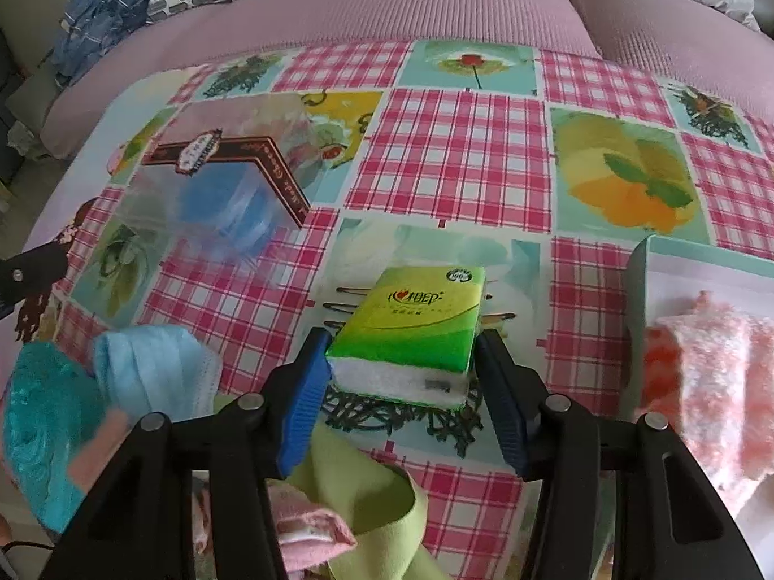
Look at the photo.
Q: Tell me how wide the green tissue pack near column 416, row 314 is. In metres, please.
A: 0.043 metres
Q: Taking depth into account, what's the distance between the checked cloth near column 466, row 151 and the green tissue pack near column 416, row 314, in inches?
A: 5.4 inches
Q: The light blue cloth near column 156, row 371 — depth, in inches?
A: 4.6 inches
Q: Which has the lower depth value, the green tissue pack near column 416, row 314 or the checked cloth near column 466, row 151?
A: the green tissue pack
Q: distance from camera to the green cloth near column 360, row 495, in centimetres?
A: 11.4 centimetres
